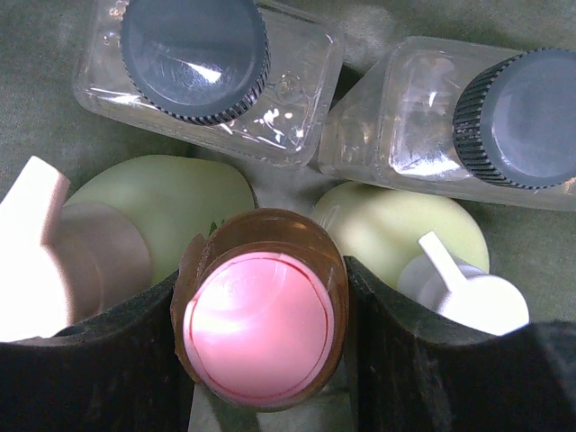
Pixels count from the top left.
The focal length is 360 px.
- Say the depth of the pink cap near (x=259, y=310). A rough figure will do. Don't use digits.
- seventy-nine millimetres
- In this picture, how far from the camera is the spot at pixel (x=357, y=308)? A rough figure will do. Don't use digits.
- one hundred one millimetres
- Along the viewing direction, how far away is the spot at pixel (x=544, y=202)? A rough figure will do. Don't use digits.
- one hundred eleven millimetres
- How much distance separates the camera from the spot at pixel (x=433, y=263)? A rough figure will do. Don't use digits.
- one hundred eleven millimetres
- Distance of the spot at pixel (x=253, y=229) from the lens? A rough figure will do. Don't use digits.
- ninety-seven millimetres
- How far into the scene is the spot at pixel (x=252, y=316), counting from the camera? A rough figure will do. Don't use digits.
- seventy-nine millimetres
